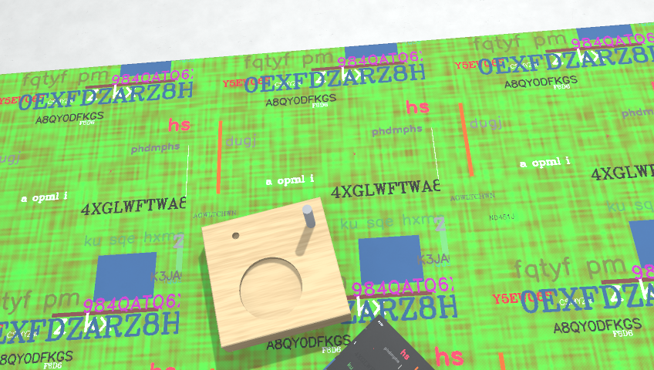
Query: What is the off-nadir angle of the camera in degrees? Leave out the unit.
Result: 24
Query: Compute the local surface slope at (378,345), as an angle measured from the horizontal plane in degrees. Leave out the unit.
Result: 0
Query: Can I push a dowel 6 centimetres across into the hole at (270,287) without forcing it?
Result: nope
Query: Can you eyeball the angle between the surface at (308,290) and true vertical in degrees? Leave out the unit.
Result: 90
